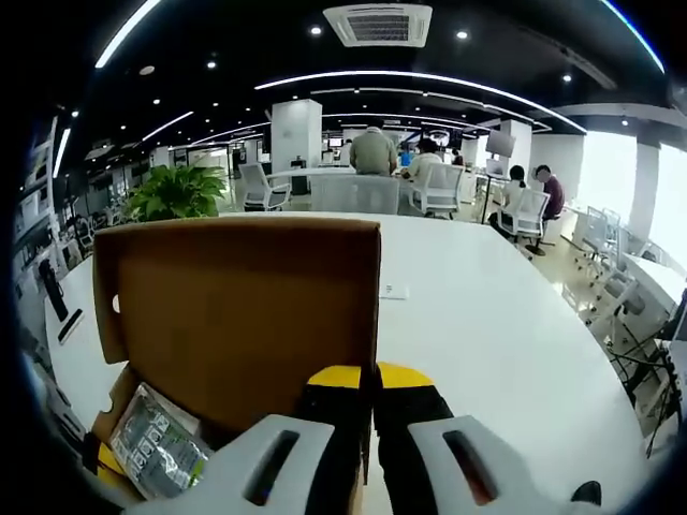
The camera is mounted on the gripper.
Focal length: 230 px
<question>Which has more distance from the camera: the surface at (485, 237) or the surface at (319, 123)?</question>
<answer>Probably the surface at (319, 123).</answer>
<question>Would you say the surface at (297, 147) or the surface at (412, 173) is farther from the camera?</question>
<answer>The surface at (297, 147), it's more distant.</answer>
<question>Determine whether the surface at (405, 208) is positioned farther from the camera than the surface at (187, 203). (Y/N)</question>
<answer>Y</answer>
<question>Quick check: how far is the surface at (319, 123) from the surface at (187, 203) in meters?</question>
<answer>5.25 meters or so.</answer>
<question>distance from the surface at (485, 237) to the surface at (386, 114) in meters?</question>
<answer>My estimate is 5.75 meters.</answer>
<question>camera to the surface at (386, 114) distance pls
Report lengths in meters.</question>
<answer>Looks like 5.07 meters.</answer>
